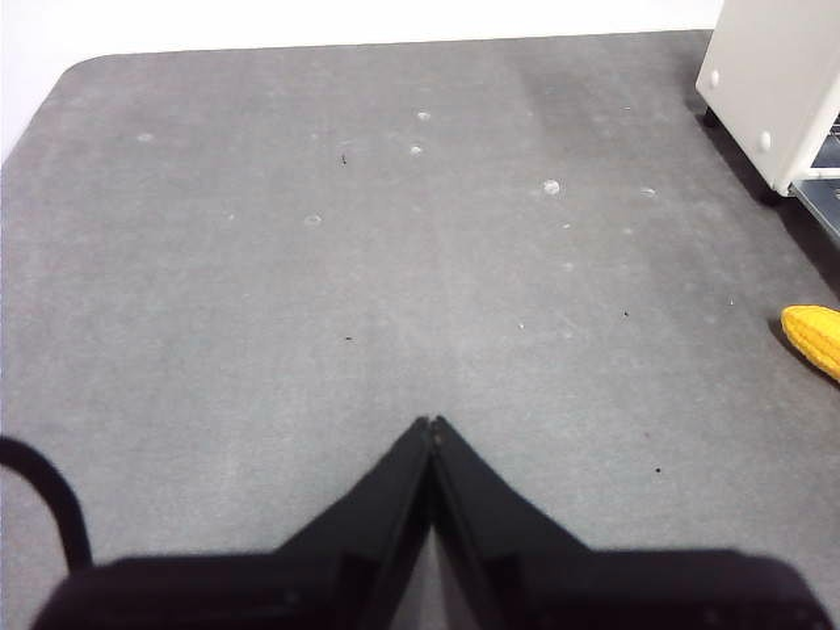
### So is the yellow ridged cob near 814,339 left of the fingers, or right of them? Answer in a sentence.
From the hand's current position, the yellow ridged cob near 814,339 is to the right.

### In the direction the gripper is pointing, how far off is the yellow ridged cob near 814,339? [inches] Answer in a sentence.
The gripper's remaining advance to be level with the yellow ridged cob near 814,339 is 11.0 inches.

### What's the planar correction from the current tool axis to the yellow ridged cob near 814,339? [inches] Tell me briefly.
It's 10.5 inches to the right and 3.5 inches down.

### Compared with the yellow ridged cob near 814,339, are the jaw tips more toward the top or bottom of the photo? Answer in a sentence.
The jaw tips are closer to the bottom edge than the yellow ridged cob near 814,339.

